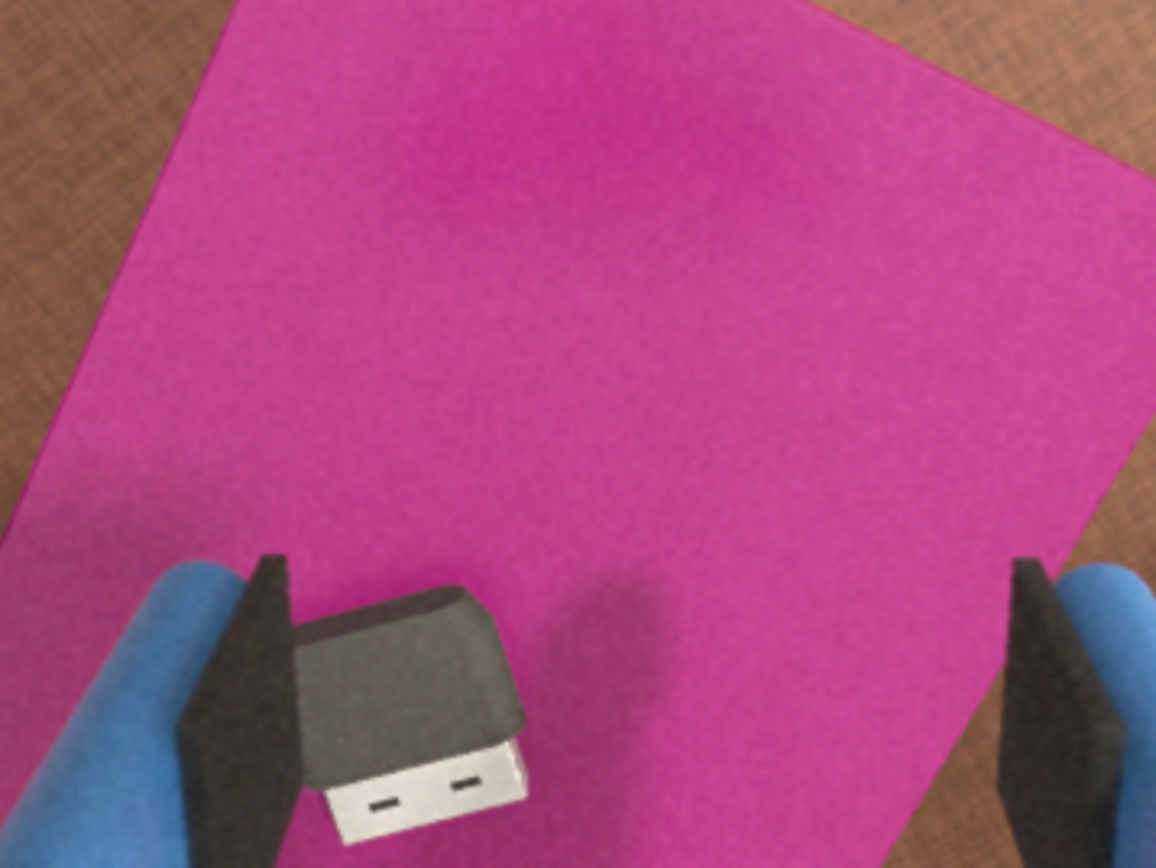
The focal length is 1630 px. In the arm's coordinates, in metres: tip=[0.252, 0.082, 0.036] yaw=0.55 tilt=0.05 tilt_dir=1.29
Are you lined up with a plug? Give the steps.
Plug: at (409, 710)
Where the gripper would land: (620, 323)
Error right in the image ~ -0.032 m
Error up in the image ~ -0.058 m
Image right, in the arm's axes = (cos(yaw), sin(yaw)) = (cos(0.55), sin(0.55)) = (0.853, 0.523)
Image up, in the arm's axes = (-sin(yaw), cos(yaw)) = (-0.523, 0.853)
Move = error right * image right + error up * image up = -0.032 * (0.853, 0.523) + (-0.058) * (-0.523, 0.853) = (0.003, -0.066) m
New position = tip + move = (0.252, 0.082) + (0.003, -0.066) = (0.255, 0.016) m
Length of the move = sqrt(0.003**2 + (-0.066)**2) = 0.066 m
Lined up (within 0.02 m)? 0.066 >= 0.02, so no
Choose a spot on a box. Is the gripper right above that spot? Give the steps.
Box: at (584, 370)
Where the gripper would land: (620, 323)
Error right in the image ~ -0.005 m
Error up in the image ~ -0.008 m
Image right, in the arm's axes = (cos(yaw), sin(yaw)) = (cos(0.55), sin(0.55)) = (0.853, 0.523)
Image up, in the arm's axes = (-sin(yaw), cos(yaw)) = (-0.523, 0.853)
Move = error right * image right + error up * image up = -0.005 * (0.853, 0.523) + (-0.008) * (-0.523, 0.853) = (0.000, -0.009) m
New position = tip + move = (0.252, 0.082) + (0.000, -0.009) = (0.252, 0.073) m
Length of the move = sqrt(0.000**2 + (-0.009)**2) = 0.009 m
Lined up (within 0.02 m)? 0.009 < 0.02, so yes
